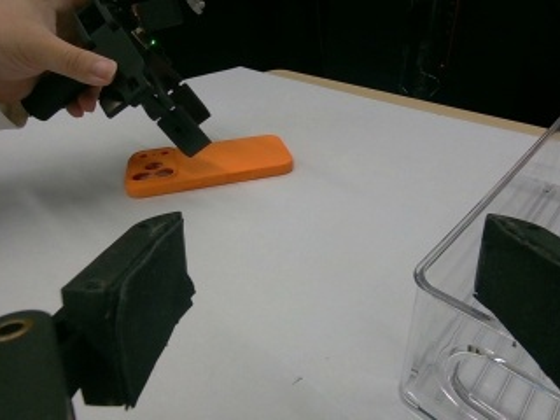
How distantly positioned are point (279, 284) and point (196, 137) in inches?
5.51

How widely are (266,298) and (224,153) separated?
0.613 feet

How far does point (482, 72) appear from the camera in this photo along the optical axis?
5.457 ft

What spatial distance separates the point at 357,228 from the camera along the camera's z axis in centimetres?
27.9

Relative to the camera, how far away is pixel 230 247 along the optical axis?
0.27 meters

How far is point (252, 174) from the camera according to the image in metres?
0.34

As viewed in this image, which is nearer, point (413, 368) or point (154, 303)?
point (154, 303)

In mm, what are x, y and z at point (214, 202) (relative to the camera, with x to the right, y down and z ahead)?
(-54, -7, 321)

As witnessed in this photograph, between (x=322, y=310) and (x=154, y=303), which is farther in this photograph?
(x=322, y=310)

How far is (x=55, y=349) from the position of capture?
0.06 m

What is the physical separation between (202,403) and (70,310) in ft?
0.44

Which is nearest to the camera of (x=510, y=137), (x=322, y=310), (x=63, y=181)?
(x=322, y=310)

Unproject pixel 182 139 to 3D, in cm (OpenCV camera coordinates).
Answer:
(-7.6, -5.6, 30.4)

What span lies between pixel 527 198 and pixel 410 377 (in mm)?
160

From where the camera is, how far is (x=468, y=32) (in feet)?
5.62

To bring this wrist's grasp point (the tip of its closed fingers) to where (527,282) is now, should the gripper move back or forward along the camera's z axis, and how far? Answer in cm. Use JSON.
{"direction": "back", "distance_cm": 3.4}

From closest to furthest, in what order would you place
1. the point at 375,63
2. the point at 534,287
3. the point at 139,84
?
the point at 534,287, the point at 139,84, the point at 375,63

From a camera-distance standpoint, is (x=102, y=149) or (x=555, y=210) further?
(x=102, y=149)

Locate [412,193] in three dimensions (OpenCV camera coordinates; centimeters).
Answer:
(11.1, -1.4, 31.5)

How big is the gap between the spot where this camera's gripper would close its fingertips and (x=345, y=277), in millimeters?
133

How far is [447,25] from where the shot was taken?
1816mm

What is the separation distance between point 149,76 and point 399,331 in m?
0.24

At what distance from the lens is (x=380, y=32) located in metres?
1.64

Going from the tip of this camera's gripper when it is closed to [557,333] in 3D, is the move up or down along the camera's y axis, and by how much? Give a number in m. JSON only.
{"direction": "down", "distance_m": 0.017}

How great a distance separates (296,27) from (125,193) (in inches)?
61.11

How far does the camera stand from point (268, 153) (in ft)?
1.21

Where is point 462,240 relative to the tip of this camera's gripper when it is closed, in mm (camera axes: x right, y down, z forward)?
(62, 6, 43)
